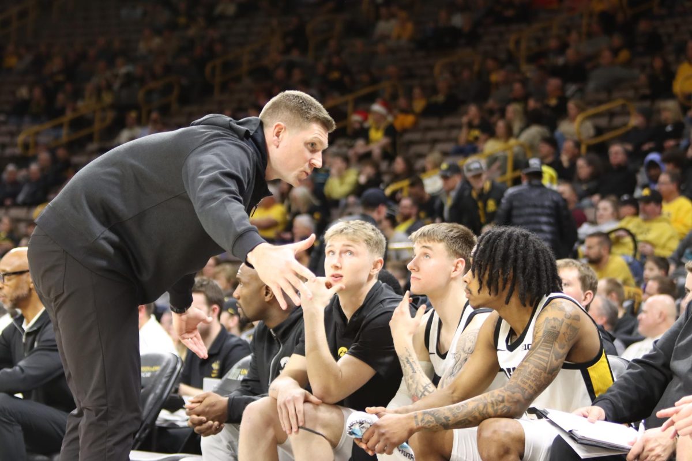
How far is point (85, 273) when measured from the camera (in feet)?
9.99

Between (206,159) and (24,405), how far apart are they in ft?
7.76

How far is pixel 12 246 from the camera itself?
11758 mm

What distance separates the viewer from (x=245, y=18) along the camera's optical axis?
61.5 feet

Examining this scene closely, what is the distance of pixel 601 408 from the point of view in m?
3.21

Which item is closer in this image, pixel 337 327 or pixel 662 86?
pixel 337 327

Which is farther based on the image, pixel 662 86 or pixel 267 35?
pixel 267 35

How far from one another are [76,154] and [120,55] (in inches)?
109

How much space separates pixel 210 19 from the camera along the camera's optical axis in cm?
1894

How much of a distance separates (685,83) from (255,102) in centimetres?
712

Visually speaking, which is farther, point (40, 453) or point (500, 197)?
point (500, 197)

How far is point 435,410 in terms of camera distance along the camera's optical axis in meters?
3.26

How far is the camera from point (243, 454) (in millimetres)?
4012

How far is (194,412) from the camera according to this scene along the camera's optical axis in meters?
4.24

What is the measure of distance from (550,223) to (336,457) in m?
4.30

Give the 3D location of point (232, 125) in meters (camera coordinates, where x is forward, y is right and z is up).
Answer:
(3.11, -0.40, 0.37)

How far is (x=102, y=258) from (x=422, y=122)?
10831 mm

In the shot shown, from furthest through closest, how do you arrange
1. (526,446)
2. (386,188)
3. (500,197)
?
(386,188), (500,197), (526,446)

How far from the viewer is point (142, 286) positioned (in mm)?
3191

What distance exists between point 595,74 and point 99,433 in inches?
416

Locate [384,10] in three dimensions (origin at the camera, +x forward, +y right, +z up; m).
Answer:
(16.39, 0.71, 4.05)

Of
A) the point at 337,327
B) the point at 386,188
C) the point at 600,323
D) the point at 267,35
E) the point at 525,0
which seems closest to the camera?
the point at 337,327

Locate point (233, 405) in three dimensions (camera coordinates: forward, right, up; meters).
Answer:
(4.36, -0.55, -0.86)
